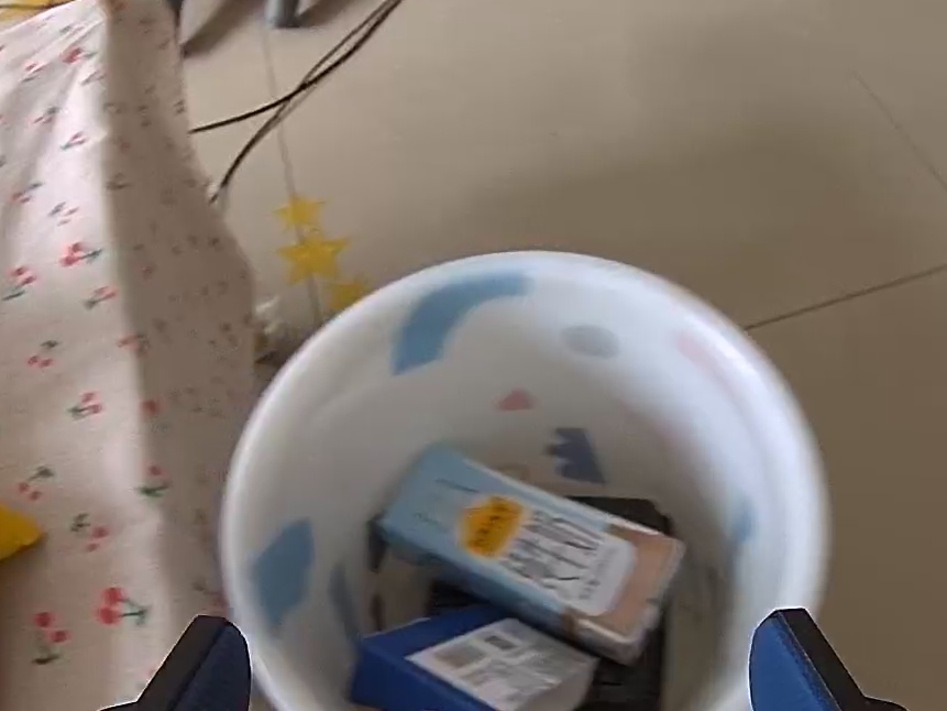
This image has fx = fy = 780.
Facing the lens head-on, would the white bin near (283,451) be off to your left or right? Right
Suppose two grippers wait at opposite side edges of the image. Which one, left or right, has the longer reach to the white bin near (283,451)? Right
